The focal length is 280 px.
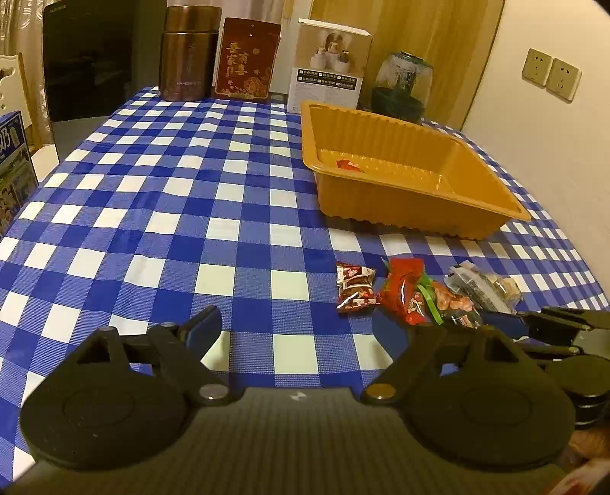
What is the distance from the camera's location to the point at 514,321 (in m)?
0.155

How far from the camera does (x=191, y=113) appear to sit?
1.384ft

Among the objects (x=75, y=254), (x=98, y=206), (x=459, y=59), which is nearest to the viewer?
(x=75, y=254)

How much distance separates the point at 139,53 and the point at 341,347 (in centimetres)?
78.2

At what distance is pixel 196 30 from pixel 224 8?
3.183 feet

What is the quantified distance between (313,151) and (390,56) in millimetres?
433

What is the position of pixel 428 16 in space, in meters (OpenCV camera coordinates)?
(0.313, -0.537, 0.466)

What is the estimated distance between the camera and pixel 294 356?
0.551 feet

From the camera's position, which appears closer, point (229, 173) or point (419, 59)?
point (229, 173)

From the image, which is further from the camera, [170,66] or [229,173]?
[170,66]

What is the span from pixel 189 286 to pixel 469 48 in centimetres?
82.8

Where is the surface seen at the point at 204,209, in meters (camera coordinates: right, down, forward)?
(-0.086, -0.029, 0.253)

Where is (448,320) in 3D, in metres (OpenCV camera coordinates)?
(0.116, 0.061, 0.190)

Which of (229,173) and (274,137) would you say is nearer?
(229,173)

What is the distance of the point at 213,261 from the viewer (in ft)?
0.695

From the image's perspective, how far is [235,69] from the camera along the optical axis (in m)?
0.457

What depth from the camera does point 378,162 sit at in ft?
1.313

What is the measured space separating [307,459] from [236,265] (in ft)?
0.595

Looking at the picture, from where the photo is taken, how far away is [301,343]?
176 mm

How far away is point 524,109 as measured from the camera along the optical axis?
1.527 feet

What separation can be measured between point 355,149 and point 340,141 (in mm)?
26

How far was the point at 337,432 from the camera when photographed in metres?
0.047

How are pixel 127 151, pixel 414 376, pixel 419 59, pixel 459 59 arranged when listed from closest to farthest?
pixel 414 376 < pixel 127 151 < pixel 419 59 < pixel 459 59
